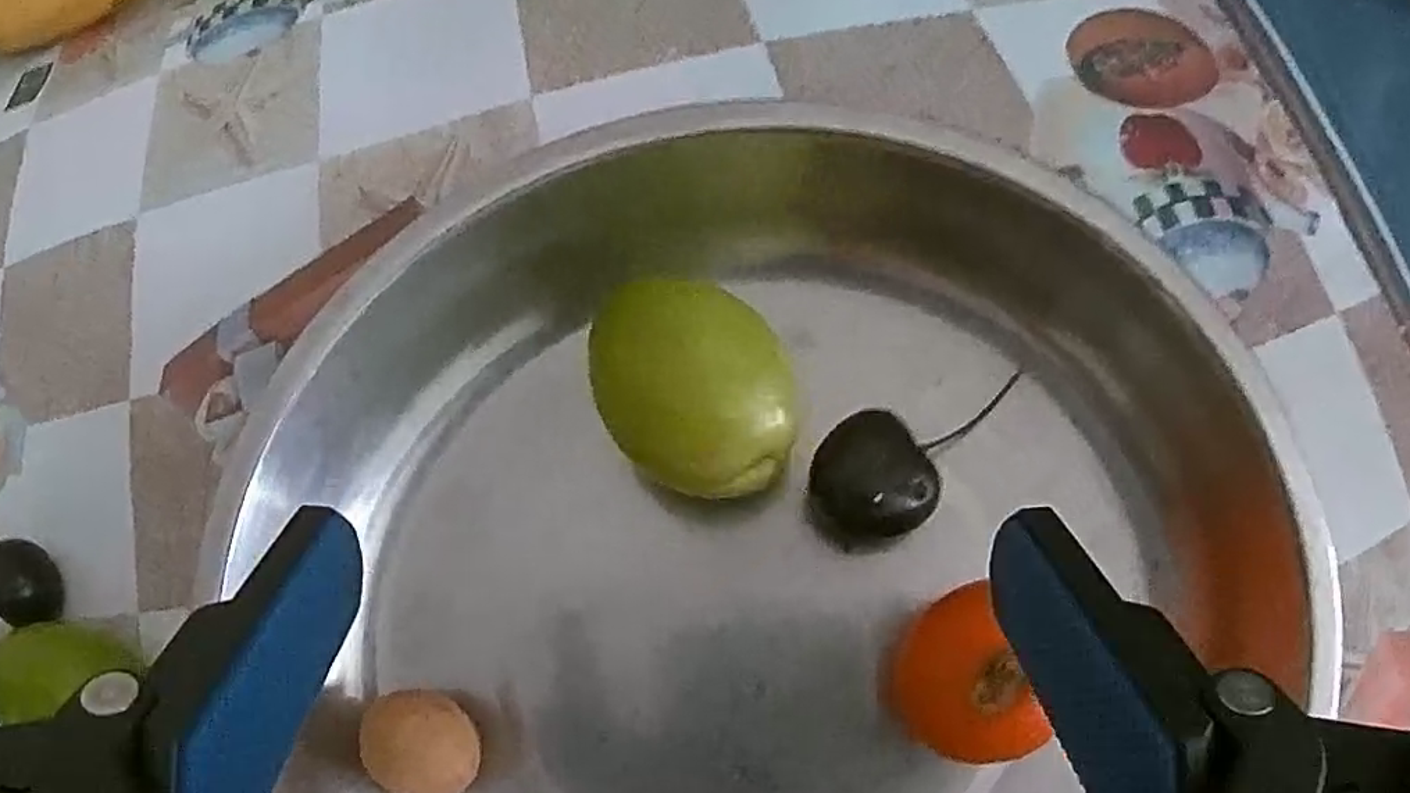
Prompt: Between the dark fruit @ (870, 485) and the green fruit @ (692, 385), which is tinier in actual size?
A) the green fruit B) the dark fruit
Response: B) the dark fruit

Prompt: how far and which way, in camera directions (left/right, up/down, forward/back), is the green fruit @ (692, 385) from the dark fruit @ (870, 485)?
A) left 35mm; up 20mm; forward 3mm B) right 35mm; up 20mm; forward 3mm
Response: A) left 35mm; up 20mm; forward 3mm

